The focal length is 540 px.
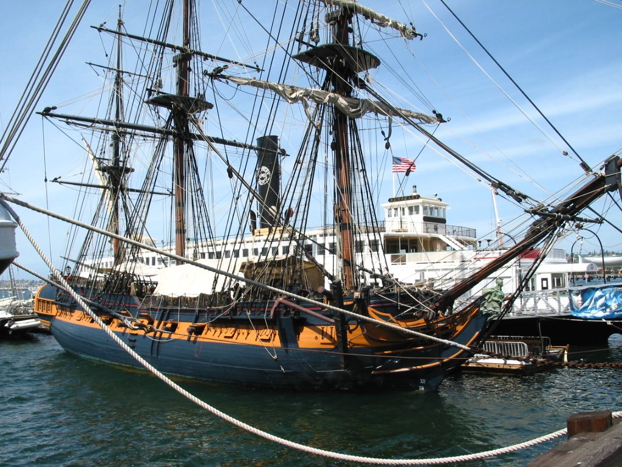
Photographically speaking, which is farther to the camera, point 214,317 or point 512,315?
point 512,315

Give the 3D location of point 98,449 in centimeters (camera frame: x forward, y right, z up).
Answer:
(1207, -477, -482)

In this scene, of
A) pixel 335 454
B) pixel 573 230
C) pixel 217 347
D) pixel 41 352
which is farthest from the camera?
pixel 41 352

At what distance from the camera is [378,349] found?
15258 millimetres

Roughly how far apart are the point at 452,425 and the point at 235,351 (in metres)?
7.13

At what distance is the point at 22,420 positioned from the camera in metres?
14.8

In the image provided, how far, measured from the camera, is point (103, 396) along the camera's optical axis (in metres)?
17.2

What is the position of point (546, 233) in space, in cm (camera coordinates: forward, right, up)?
(1397, 611, -1)

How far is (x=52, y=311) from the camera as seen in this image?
91.0ft

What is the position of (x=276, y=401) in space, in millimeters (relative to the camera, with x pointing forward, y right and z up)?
(15492, -986, -4826)

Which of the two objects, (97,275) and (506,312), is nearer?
(506,312)

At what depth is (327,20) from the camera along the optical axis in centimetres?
1948

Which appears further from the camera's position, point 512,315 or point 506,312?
point 512,315

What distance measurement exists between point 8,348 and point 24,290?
54.8 m

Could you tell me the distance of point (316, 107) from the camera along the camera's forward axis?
19.2 metres

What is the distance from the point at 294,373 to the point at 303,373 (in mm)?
304

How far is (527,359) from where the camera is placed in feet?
41.7

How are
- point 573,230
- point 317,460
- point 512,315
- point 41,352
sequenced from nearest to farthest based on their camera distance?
1. point 317,460
2. point 573,230
3. point 512,315
4. point 41,352

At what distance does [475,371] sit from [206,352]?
9.78 meters

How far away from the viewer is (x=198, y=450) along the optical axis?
38.2 ft

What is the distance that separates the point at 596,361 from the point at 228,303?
1472 cm

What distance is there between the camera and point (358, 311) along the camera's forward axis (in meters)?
14.9

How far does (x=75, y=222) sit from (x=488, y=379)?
15718 millimetres
